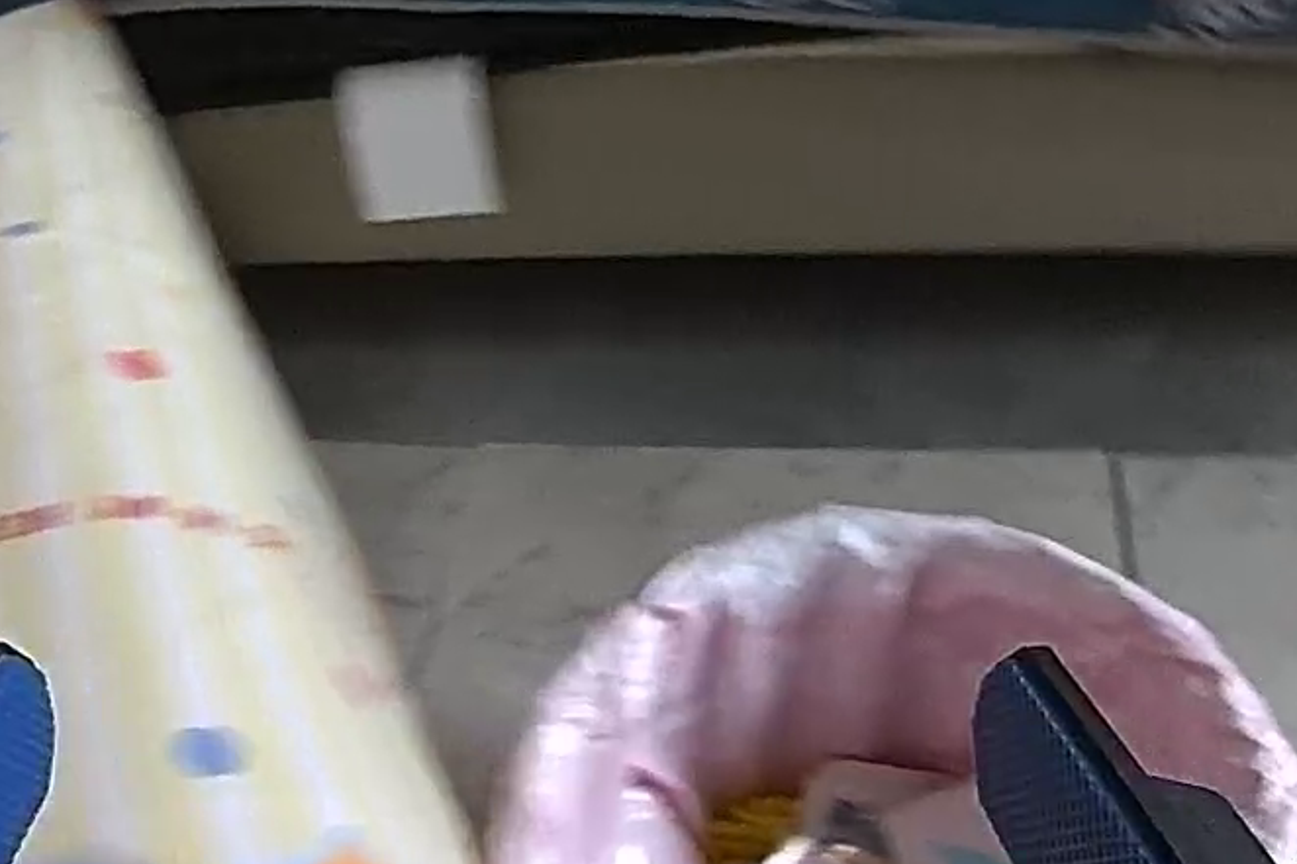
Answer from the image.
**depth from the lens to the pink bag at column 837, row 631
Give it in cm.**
45.1 cm

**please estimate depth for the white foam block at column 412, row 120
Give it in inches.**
27.4 in

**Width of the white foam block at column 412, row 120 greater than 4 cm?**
yes

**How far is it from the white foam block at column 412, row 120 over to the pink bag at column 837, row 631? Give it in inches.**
15.4 in

